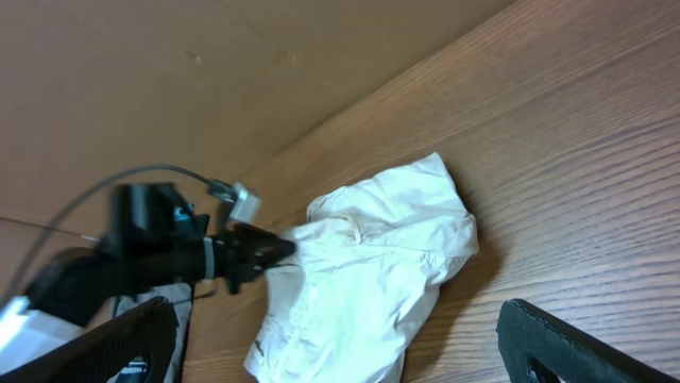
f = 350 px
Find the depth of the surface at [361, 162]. Approximately 56.9 centimeters.
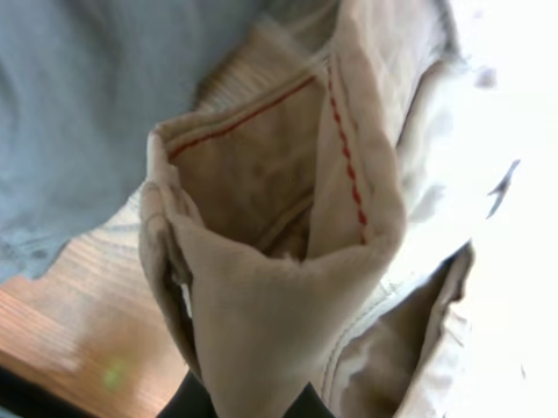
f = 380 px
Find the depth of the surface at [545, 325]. Approximately 24.4 centimeters.
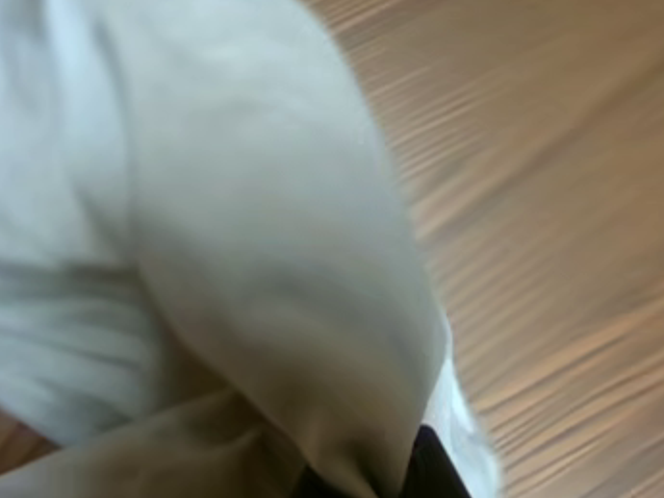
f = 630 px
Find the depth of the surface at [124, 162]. Approximately 33.5 centimeters.
